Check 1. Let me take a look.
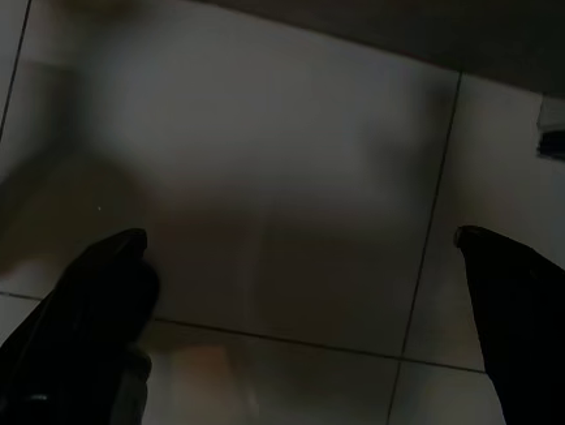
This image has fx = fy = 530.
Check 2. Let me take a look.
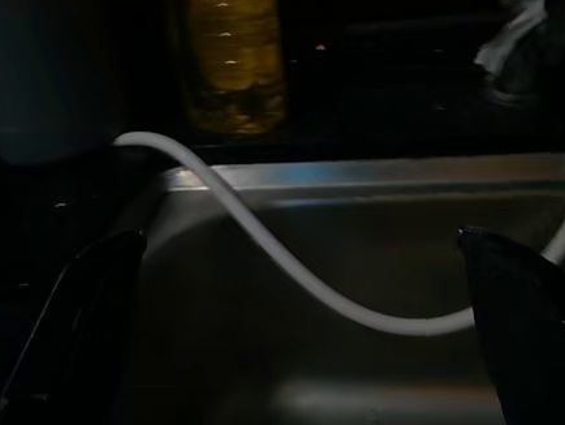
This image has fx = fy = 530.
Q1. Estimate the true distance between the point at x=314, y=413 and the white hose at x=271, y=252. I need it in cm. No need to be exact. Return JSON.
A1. {"answer_cm": 16}

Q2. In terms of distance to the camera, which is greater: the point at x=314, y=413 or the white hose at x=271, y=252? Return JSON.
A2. {"answer": "point at x=314, y=413"}

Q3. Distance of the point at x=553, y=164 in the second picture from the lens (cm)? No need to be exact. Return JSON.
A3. {"answer_cm": 36}

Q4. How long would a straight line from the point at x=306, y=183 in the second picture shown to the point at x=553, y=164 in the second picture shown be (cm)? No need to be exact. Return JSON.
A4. {"answer_cm": 17}

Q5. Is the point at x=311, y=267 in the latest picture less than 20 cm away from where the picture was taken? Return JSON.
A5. {"answer": false}

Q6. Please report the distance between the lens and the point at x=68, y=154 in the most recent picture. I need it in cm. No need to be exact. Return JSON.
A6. {"answer_cm": 39}

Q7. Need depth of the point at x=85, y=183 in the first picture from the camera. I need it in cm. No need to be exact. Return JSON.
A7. {"answer_cm": 61}

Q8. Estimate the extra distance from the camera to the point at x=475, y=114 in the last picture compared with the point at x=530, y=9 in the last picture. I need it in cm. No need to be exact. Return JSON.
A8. {"answer_cm": 7}

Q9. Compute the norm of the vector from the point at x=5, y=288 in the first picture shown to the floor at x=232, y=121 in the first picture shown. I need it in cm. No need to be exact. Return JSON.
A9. {"answer_cm": 33}

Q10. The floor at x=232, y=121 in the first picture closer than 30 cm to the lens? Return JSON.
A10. {"answer": false}

